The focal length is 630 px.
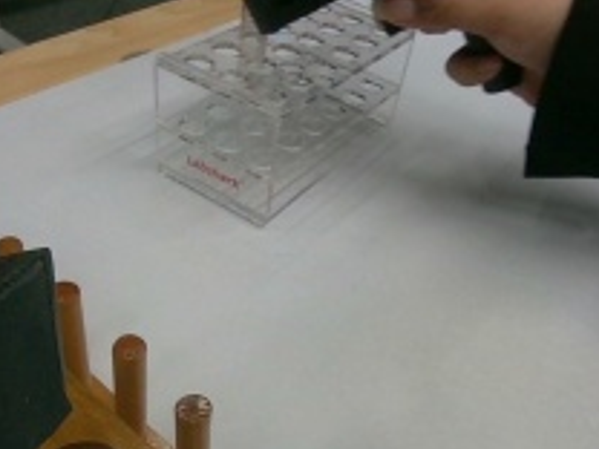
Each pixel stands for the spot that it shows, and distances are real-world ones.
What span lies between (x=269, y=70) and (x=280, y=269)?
10.9 cm

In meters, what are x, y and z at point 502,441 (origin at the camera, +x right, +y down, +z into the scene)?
(0.086, 0.092, 0.259)

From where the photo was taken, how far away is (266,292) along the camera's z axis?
311 mm

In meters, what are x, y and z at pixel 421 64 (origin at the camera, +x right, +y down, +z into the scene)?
(0.104, -0.136, 0.538)

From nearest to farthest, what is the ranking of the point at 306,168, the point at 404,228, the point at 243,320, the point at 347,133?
the point at 243,320
the point at 404,228
the point at 306,168
the point at 347,133

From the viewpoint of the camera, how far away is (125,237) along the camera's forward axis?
1.077 feet

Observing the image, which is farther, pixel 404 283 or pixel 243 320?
pixel 404 283

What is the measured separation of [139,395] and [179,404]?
2.9 cm

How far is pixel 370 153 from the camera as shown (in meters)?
0.42

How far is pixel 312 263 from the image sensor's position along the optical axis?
1.087 ft

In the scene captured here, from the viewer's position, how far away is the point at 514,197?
1.317ft

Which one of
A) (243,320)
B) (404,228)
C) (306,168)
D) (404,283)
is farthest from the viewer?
(306,168)

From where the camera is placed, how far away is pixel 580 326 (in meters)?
0.32

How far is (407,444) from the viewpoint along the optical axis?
9.98 inches

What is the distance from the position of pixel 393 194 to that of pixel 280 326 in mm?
133

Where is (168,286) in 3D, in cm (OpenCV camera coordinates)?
(-6.4, 3.0, 30.6)

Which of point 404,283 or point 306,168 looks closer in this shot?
point 404,283

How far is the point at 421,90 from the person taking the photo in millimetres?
501

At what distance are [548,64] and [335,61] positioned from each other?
0.378ft

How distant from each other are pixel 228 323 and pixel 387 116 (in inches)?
8.71

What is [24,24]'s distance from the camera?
186.3 centimetres

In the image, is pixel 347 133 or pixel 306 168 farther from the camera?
pixel 347 133

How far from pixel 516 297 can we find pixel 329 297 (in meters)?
0.10
